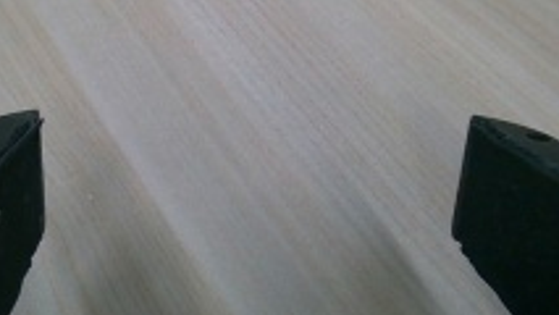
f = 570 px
**Tell me how far into the scene point (59, 274) sits, measured from the camera. [inches]**
4.4 inches

**Would point (22, 14) be farther from the viewpoint than point (518, 258)? (yes/no)**
yes

**Report the depth value at point (274, 250). [inches]**
4.7 inches

**Give me the depth of point (423, 101). [inches]**
5.5 inches

